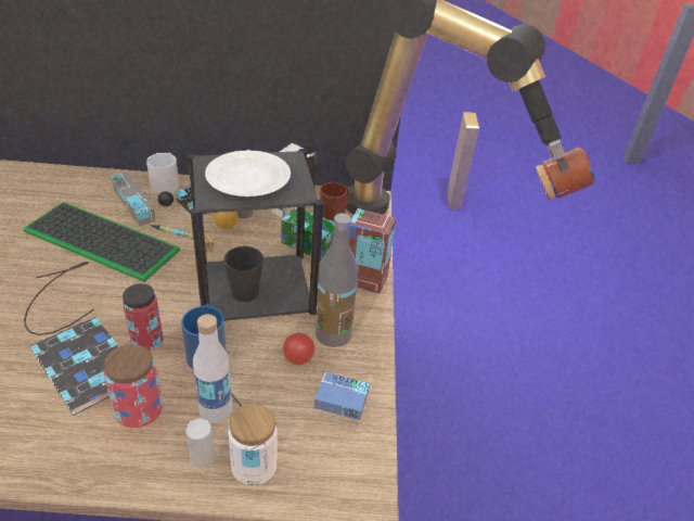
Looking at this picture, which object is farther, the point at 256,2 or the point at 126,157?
the point at 126,157

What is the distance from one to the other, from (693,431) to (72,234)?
1.866 meters

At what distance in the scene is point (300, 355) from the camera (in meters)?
1.239

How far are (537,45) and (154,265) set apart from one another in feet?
3.125

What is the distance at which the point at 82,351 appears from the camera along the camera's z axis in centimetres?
124.4

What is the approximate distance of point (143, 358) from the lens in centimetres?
108.6

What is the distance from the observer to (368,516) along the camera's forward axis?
3.421 feet

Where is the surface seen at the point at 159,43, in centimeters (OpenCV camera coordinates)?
(-48.6, -56.2, 166.3)

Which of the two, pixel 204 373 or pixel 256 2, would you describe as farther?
pixel 256 2

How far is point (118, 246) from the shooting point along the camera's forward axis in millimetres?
1488

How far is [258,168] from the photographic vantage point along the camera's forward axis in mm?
1273

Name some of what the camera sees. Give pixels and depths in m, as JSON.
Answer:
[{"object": "cylinder", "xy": [200, 443], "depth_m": 1.041}, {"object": "box", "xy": [342, 395], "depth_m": 1.190}, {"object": "jar", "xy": [132, 385], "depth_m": 1.064}, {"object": "cup", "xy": [244, 280], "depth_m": 1.339}]

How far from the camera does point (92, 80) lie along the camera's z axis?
1.737m

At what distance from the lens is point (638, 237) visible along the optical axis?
2729 mm

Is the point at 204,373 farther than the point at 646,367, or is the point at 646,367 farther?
the point at 646,367

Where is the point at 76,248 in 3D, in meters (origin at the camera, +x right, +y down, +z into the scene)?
(-0.625, -0.029, 1.479)

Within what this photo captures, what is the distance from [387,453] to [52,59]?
1348 millimetres

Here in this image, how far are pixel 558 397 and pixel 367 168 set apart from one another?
1.014 metres
